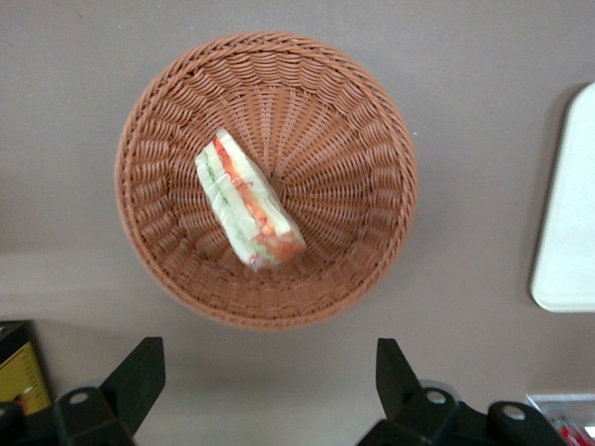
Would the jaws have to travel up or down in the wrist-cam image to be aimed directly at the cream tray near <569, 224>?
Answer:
Up, in the camera frame.
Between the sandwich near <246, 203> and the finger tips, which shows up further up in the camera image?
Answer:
The sandwich near <246, 203> is further up in the camera image.
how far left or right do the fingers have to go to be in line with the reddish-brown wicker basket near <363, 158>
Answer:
Approximately 3.2 inches right.
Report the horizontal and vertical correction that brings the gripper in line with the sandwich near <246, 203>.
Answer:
Just 1.2 inches left and 1.9 inches up.
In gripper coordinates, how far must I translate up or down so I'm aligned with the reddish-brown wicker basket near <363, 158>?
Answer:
It's 3.5 inches up.
